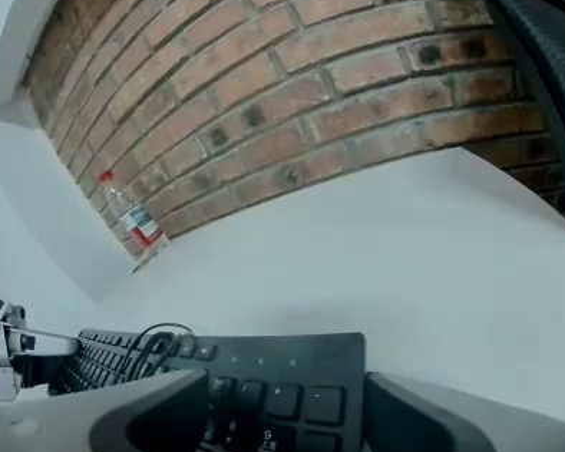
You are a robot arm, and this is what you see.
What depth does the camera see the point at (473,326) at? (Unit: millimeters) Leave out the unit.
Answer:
84
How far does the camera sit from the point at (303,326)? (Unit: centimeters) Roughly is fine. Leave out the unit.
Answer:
14
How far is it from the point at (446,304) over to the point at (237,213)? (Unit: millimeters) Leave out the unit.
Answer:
407
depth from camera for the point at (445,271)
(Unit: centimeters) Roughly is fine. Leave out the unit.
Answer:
12
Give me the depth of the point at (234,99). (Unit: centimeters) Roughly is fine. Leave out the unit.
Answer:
35
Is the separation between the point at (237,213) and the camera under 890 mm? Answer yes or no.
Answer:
Yes
